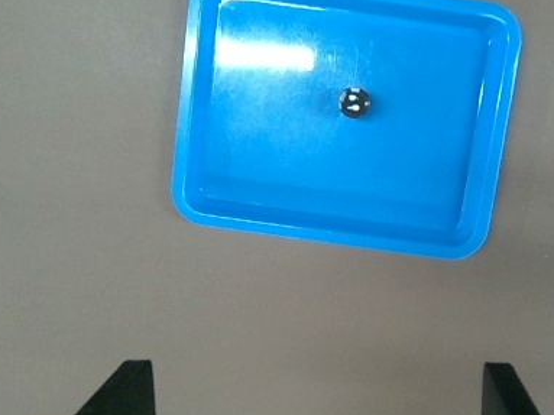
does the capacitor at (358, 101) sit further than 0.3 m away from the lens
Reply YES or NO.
YES
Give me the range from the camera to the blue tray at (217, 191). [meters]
Approximately 0.624 m
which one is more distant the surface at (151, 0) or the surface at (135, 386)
The surface at (151, 0)
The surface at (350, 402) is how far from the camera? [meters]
Approximately 0.652 m
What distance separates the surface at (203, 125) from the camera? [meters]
Approximately 0.607 m
